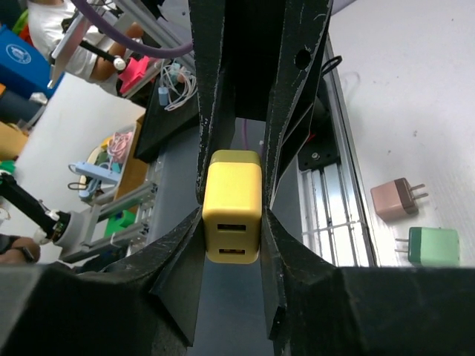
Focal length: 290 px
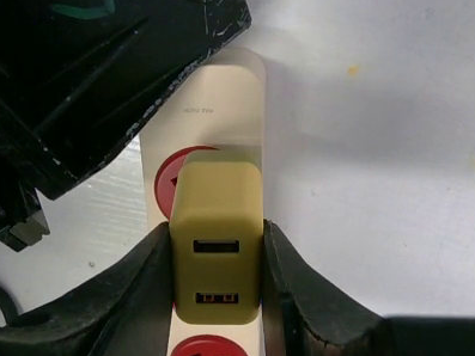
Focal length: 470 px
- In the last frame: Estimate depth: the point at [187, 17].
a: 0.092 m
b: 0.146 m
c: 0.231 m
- b
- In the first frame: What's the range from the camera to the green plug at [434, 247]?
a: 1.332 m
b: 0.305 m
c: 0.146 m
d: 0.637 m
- b
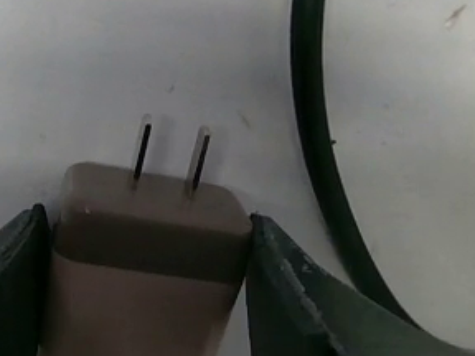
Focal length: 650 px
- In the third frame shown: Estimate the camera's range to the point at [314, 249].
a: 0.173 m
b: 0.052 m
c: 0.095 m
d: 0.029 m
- a
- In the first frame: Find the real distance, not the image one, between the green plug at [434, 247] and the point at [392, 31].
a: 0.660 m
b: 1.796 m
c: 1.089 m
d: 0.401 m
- d
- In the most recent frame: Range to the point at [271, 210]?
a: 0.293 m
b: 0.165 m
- b
